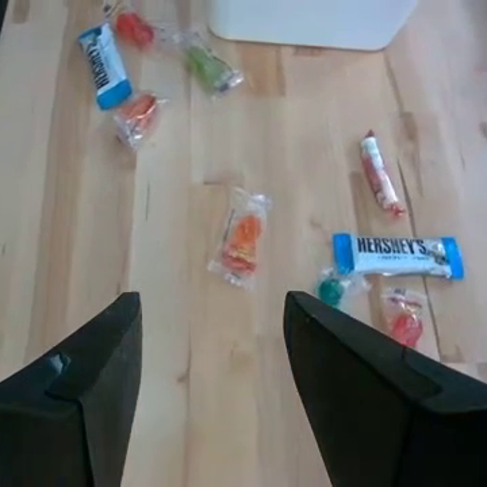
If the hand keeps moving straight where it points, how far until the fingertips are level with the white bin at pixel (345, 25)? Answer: about 0.334 metres
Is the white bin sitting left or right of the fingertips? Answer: right
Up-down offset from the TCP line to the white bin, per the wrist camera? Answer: up: 0.097 metres
